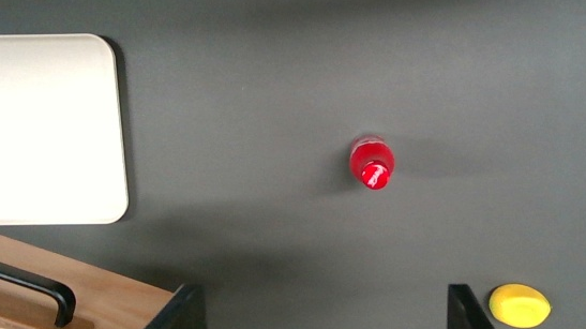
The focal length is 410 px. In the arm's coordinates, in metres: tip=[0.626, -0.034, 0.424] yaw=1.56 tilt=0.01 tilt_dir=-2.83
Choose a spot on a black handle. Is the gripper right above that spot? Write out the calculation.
Black handle: at (56, 289)
Spot straight below the gripper: (343, 149)
Offset right in the picture ≈ -0.231 m
Offset up in the picture ≈ -0.079 m
Picture right, in the arm's axes = (cos(yaw), sin(yaw)) = (cos(1.56), sin(1.56)) = (0.011, 1.000)
Picture up, in the arm's axes = (-sin(yaw), cos(yaw)) = (-1.000, 0.011)
Move = offset right × picture right + offset up × picture up = -0.231 × (0.011, 1.000) + (-0.079) × (-1.000, 0.011) = (0.076, -0.232) m
New position = tip + move = (0.626, -0.034) + (0.076, -0.232) = (0.702, -0.266) m
Distance to move = √(0.076² + (-0.232)²) = 0.244 m
Lined up (within 0.02 m)? 0.244 ≥ 0.02, so no
